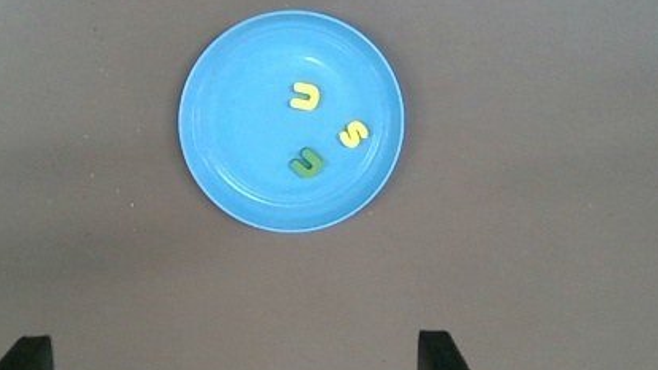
What's the approach-axis offset to the blue plate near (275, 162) from the fingertips? 40.0 centimetres
Is my end effector aligned on the blue plate inside 0.8 centimetres? Return a boolean. false
